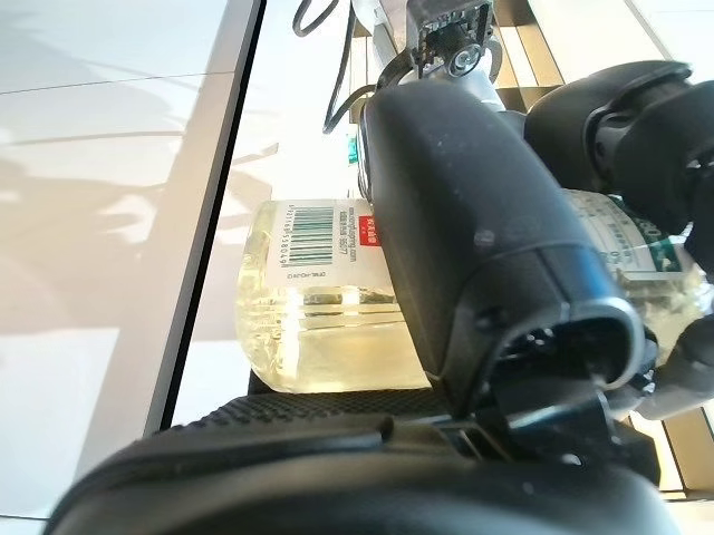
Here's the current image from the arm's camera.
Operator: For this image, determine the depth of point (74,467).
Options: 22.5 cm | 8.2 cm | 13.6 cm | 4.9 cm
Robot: 22.5 cm
